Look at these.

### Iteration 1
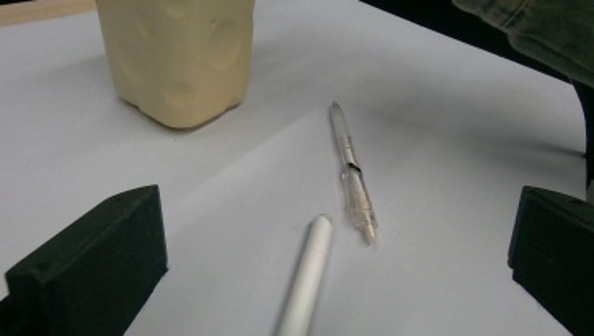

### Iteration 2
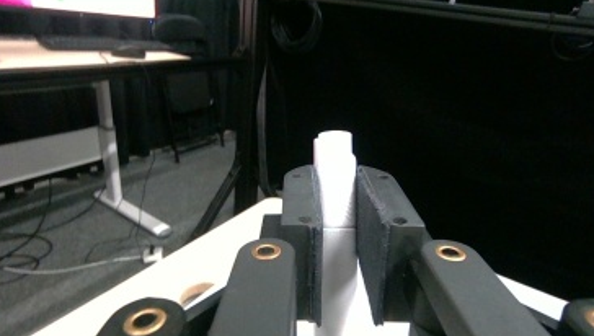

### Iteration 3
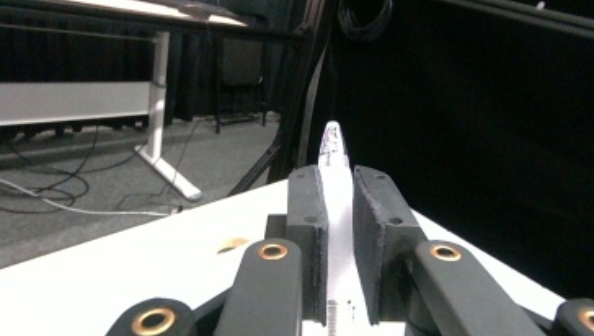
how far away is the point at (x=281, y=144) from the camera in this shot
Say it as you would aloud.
One thousand four hundred sixty-four millimetres
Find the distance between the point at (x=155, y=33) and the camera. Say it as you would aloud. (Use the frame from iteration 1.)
Two hundred eleven millimetres
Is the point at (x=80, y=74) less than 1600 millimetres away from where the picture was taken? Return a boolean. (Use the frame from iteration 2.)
True
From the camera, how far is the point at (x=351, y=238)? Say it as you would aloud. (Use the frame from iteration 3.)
Ninety-one millimetres
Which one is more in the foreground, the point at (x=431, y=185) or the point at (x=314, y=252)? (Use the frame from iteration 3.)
The point at (x=314, y=252)
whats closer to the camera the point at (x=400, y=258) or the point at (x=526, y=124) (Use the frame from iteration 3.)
The point at (x=400, y=258)
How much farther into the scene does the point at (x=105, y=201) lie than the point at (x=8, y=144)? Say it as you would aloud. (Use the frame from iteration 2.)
Three hundred fifty-eight millimetres
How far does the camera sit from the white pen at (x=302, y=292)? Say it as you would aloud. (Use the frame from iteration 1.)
One hundred seventy-nine millimetres
